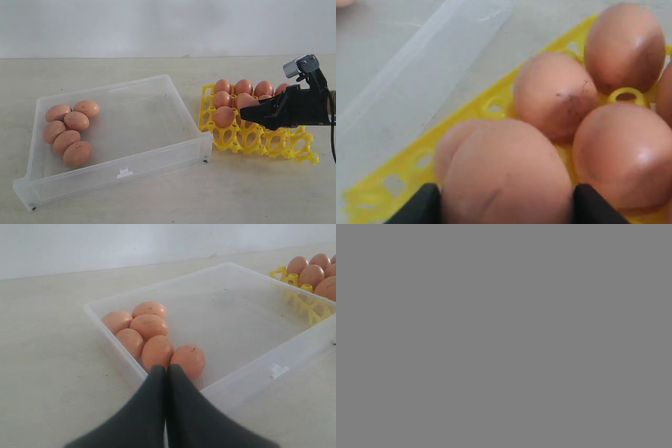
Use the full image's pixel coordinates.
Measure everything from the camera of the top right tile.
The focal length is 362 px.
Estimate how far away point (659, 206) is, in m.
0.144
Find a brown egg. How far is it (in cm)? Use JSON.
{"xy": [505, 210], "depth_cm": 9.2}
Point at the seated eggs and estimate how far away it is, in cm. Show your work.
Pixel: (626, 47)
Endpoints: (622, 3), (627, 86)
Apparent span = sqrt((627 - 622)**2 + (86 - 3)**2) = 83 px
True span ~ 4.2 cm
Distance = focal length * true span / apparent span = 362 * 4.2 / 83 = 18.3 cm
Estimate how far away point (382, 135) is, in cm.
23.1
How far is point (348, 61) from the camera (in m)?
0.347
